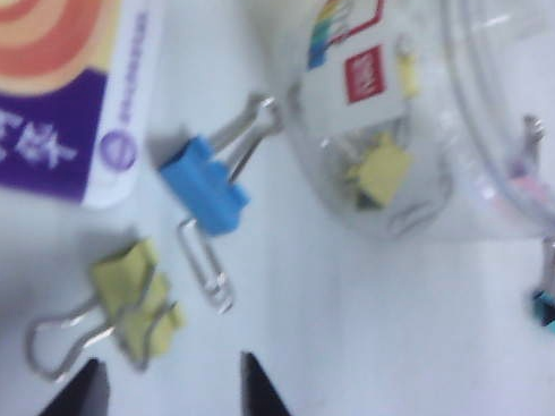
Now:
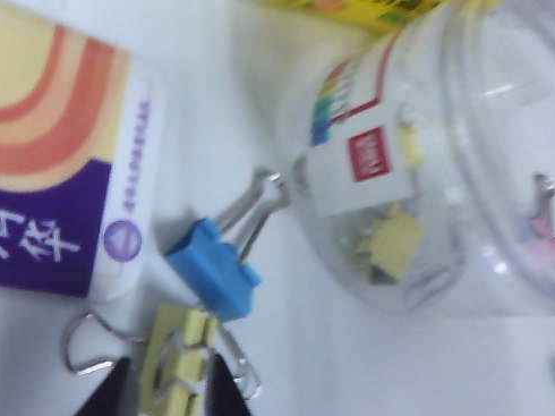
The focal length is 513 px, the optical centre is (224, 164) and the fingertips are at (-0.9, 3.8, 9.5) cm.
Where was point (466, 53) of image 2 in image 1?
out of view
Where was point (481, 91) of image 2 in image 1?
[481, 20]
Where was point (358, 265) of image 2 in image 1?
[346, 191]
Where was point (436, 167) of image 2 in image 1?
[431, 95]
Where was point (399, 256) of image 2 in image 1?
[387, 183]
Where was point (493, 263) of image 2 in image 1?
[482, 190]
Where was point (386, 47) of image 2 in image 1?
out of view
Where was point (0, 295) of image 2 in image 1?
out of view
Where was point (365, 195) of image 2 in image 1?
[358, 116]
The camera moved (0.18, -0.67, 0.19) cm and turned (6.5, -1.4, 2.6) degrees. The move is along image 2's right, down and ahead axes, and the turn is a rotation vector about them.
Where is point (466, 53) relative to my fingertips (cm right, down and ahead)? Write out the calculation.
In image 1: out of view, so can't triangulate
Depth ≈ 13.0 cm
Right of the camera = (x - centre x) * depth / focal length = (466 - 224) * 13.0 / 513 = 6.1 cm
Down from the camera = (y - centre y) * depth / focal length = (53 - 164) * 13.0 / 513 = -2.8 cm
From the fingertips = (right, down, depth) - fingertips = (6.1, -2.8, 13.0) - (-0.9, 3.8, 9.5) = (7.0, -6.6, 3.5) cm
Between the fingers? no
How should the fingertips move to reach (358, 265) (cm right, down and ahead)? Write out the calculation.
In image 1: (346, 191)
Lens distortion: small
Without the rotation = (346, 191) rotated by (-6.5, 1.4, -2.6) degrees = (363, 244)
Parallax in y = 244 - 265 = -21 px
Pixels from centre = 244 - 164 = 80 px
Depth = (focal length * move down - pixels from centre * move ahead) / parallax = (513 * (-0.67) - 80 * 0.19) / (-21) = (-343.71 - 15.2) / (-21) = -358.91 / (-21) = 17.1 cm
Right of the camera = (x - centre x) * depth / focal length = (358 - 224) * 17.1 / 513 = 4.5 cm
Down from the camera = (y - centre y) * depth / focal length = (265 - 164) * 17.1 / 513 = 3.4 cm
From the fingertips = (right, down, depth) - fingertips = (4.5, 3.4, 17.1) - (-0.9, 3.8, 9.5) = (5.4, -0.4, 7.6) cm
Between the fingers? no
